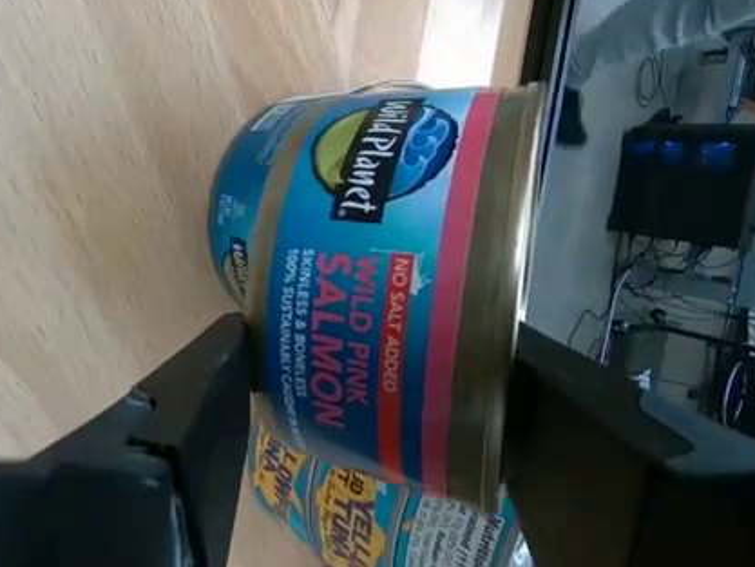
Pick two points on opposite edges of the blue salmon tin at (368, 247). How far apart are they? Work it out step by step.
Real size ≈ 6.7 cm
Opposite edges: (346, 466), (384, 93)
Size in the image = √((384 − 346)² + (466 − 93)²) = 375 px
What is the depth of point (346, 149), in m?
0.100
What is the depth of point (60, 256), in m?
0.155
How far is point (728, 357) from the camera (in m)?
2.921
